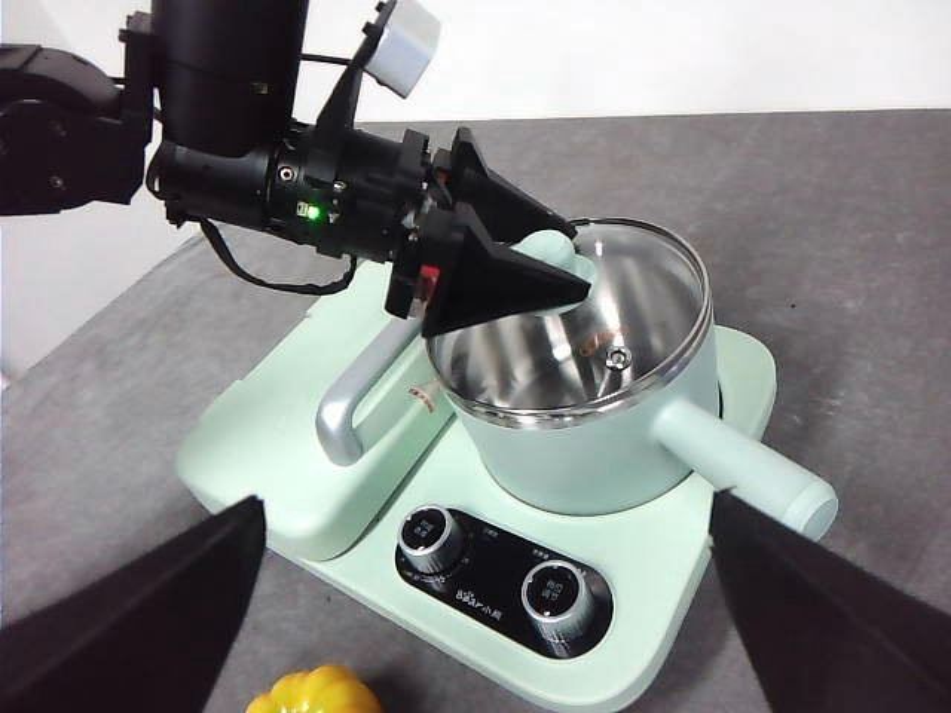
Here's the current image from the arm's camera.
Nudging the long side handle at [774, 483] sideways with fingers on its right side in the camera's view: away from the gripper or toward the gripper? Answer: Toward the gripper.
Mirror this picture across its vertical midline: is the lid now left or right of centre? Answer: Left.
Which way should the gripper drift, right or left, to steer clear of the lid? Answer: Left.
